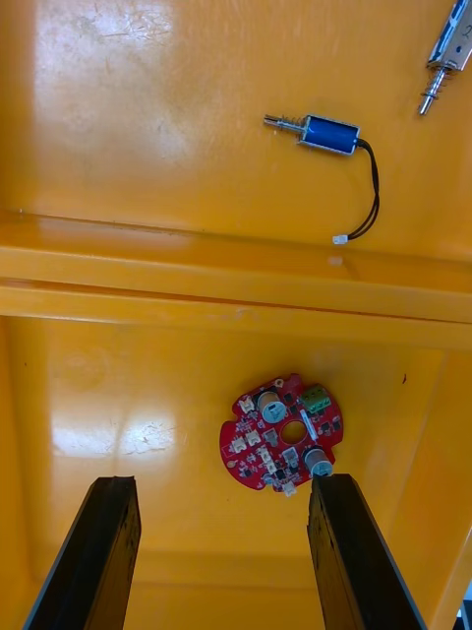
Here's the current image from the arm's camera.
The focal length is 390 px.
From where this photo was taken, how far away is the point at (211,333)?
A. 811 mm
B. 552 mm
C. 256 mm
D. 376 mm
C.
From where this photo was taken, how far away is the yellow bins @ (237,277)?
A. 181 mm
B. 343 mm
A.
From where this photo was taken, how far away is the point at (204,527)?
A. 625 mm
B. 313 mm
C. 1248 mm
B.
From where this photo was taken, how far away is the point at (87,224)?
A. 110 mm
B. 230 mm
B.
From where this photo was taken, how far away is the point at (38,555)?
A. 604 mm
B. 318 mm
B.
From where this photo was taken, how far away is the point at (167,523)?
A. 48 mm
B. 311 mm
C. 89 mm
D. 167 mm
B.
